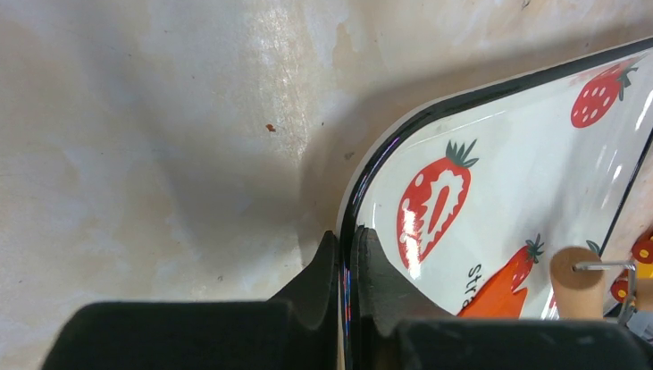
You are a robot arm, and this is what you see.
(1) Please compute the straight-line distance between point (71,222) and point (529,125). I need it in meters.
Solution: 0.198 meters
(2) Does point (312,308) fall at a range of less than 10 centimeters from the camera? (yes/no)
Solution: Yes
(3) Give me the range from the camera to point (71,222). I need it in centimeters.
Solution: 10.6 centimeters
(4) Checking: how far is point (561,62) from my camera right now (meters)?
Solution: 0.188 meters
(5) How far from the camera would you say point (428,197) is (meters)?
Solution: 0.174 meters
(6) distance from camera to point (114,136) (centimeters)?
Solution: 10.2 centimeters
